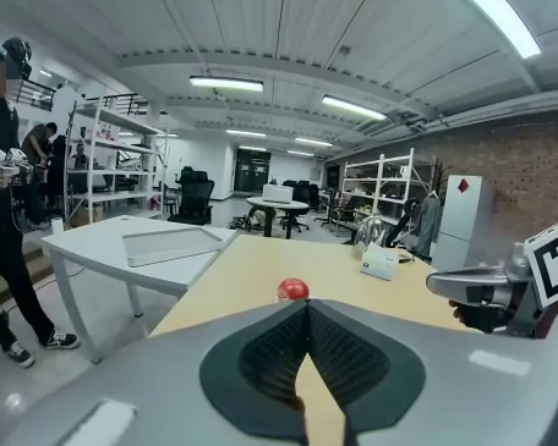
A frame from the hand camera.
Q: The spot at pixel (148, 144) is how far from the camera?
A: The camera is 11.6 feet from the spot at pixel (148, 144).
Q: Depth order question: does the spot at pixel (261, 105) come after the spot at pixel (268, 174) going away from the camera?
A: No.
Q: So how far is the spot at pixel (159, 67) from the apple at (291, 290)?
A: Straight line: 13.5 feet.
